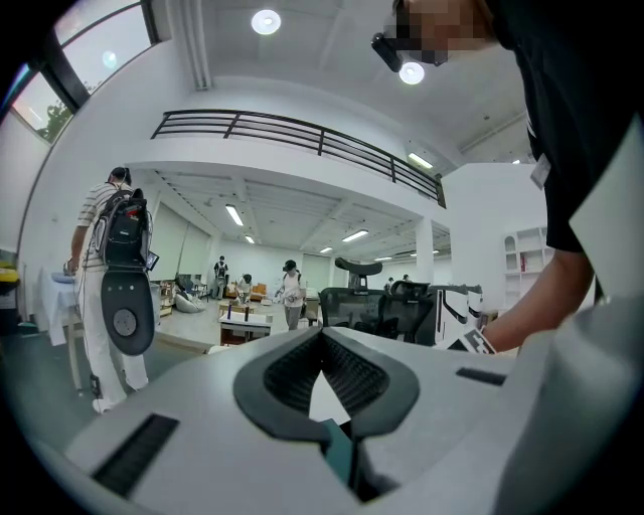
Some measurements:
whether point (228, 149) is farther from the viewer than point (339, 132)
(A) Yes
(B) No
B
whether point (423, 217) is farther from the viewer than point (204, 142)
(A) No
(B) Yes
B
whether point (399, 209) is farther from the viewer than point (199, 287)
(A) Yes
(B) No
B
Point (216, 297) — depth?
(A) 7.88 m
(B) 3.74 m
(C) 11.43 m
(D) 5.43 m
D
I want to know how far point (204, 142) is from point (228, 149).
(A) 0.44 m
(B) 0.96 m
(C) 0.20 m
A
